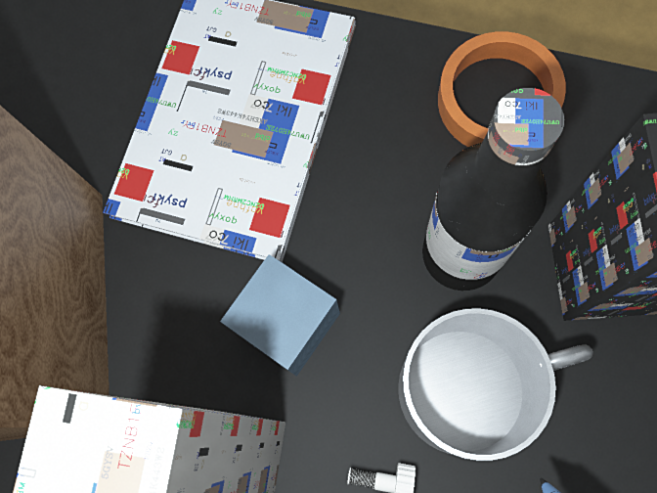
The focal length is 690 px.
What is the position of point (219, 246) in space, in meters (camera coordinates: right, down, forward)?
(-0.086, 0.000, 0.539)

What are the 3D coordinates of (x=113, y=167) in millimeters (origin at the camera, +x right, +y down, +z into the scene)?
(-178, -65, 563)

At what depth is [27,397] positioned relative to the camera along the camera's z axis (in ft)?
1.275

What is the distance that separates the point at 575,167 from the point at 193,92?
1.019ft

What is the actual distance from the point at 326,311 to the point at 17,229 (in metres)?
0.201

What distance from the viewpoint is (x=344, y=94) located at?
1.861 ft

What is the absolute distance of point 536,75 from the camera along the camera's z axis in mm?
561

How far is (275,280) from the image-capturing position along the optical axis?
47.1 centimetres

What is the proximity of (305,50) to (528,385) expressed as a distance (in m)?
0.313

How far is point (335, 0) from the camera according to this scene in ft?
4.442

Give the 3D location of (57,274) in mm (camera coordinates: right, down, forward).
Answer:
(-181, 19, 450)

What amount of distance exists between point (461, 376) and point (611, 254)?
0.147 metres

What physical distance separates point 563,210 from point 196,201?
0.273 meters

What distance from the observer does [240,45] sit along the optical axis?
0.569 m

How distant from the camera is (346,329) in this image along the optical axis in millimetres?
516

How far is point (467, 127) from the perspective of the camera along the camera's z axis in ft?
1.729

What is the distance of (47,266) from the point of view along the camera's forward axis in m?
0.437

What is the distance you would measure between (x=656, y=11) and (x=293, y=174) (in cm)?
107.1
